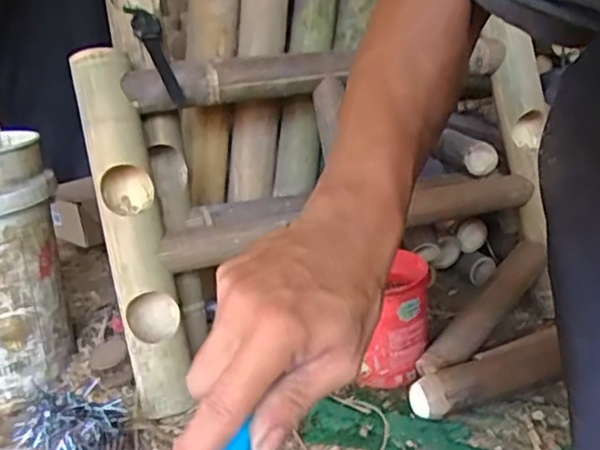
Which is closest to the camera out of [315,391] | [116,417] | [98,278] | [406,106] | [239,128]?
[315,391]

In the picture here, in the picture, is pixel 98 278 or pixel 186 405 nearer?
pixel 186 405

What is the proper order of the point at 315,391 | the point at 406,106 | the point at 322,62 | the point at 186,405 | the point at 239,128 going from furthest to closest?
the point at 239,128 → the point at 322,62 → the point at 186,405 → the point at 406,106 → the point at 315,391

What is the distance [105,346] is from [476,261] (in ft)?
2.130

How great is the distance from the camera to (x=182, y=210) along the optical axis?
923 millimetres

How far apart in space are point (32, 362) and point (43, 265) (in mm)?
140

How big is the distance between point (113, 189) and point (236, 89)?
215 mm

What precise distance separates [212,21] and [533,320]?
2.275 ft

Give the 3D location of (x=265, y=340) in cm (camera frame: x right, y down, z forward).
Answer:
(-1.5, 5.1, 27.4)

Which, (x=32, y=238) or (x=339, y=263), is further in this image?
(x=32, y=238)

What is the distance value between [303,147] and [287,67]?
0.197 meters

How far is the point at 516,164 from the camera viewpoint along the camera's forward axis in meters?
1.001

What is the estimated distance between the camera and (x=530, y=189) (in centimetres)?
96.1

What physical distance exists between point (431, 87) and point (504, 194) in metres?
0.637

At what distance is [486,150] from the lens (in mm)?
991

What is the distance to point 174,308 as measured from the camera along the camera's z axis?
0.869 metres

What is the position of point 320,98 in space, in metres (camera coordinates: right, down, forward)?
(0.030, -0.183, 0.901)

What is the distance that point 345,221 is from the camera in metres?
0.325

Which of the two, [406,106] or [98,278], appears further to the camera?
[98,278]

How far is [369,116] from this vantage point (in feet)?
1.198

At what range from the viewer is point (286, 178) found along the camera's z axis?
105.9 centimetres

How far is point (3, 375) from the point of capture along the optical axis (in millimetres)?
876

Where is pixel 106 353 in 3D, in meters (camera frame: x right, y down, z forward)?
(-0.286, 0.190, 0.936)
